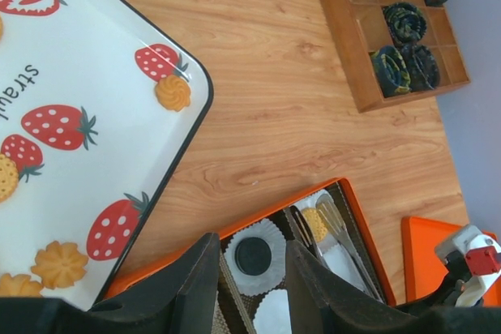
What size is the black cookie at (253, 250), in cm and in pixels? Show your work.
Physical size ~ 4.3 cm
Edges: (253, 237), (253, 275)
Apparent size = 275 - 237 = 38 px
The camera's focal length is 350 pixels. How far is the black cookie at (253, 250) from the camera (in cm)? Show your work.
Depth = focal length * physical size / apparent size = 350 * 4.3 / 38 = 39.6 cm
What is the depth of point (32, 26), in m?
0.337
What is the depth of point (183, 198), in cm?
39.4
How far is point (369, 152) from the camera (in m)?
0.591
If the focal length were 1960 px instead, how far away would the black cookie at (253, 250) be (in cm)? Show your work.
Depth = focal length * physical size / apparent size = 1960 * 4.3 / 38 = 221.8 cm
